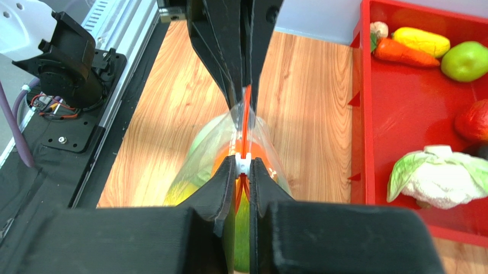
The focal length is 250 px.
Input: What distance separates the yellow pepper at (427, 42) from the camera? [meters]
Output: 0.488 m
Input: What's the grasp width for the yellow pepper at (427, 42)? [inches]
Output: 1.4 in
